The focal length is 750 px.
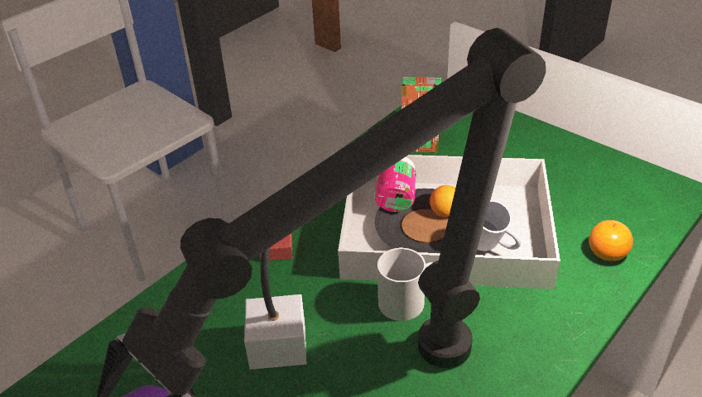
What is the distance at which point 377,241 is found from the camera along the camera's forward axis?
4.912 ft

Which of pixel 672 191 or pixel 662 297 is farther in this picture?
pixel 662 297

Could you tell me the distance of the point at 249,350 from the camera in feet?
4.056

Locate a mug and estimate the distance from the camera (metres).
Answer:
[397,293], 1.296 metres

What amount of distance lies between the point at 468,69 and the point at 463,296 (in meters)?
0.383

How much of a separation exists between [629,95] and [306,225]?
0.789 m

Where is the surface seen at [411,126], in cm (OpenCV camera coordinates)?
(7.5, -9.0, 92.7)

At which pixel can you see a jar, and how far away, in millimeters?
(396, 186), 1475 millimeters

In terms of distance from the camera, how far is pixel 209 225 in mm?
931

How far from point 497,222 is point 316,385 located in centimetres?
47.8

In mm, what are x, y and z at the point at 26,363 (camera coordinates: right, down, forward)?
(-1007, 513, 2323)

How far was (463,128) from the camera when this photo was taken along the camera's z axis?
178.8 centimetres

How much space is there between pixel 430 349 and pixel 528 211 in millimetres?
445

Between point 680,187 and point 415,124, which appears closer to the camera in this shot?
point 415,124

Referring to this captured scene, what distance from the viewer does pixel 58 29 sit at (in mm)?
2373

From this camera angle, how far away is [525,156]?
1.696m

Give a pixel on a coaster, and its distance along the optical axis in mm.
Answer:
(424,226), 1514 mm

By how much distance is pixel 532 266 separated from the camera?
1.354m

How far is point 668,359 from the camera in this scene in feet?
7.381

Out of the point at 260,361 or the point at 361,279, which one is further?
the point at 361,279
